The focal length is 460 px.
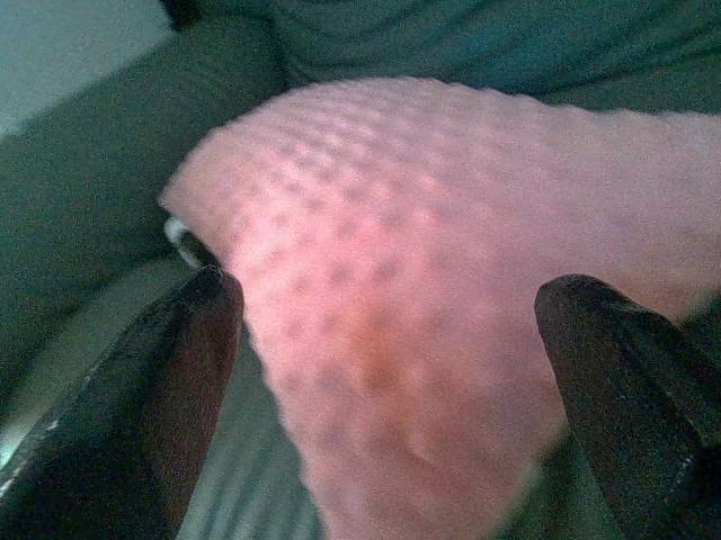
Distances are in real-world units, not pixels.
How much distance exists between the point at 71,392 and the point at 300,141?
0.752 feet

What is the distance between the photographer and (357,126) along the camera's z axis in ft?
0.808

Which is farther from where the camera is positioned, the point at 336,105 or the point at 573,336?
the point at 336,105

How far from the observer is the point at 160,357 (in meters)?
0.067

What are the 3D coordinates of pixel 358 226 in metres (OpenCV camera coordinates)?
(-0.001, -0.016, 0.184)

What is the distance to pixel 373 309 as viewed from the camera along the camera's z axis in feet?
0.513

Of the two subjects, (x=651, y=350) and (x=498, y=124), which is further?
(x=498, y=124)

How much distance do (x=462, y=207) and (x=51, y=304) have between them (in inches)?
14.42

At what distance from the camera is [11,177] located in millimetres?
412

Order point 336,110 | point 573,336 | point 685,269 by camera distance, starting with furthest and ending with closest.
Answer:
1. point 336,110
2. point 685,269
3. point 573,336

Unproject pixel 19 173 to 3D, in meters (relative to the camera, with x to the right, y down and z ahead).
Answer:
(-0.313, -0.085, 0.415)

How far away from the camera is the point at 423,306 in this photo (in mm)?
147

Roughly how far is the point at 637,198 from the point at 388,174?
0.094 meters

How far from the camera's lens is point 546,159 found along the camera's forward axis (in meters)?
0.167

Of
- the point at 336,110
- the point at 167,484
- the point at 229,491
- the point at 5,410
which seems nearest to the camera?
the point at 167,484

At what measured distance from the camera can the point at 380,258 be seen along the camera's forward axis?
0.169 m

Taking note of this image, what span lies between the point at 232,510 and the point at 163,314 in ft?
0.623

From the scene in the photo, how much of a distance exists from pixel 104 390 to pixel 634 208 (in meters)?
0.152

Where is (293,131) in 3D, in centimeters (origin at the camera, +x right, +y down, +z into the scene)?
(-4.3, -8.7, 29.3)

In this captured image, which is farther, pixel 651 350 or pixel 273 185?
pixel 273 185

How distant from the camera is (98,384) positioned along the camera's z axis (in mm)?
63

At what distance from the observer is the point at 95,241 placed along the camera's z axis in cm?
40.9

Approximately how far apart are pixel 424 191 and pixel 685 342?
0.121 metres
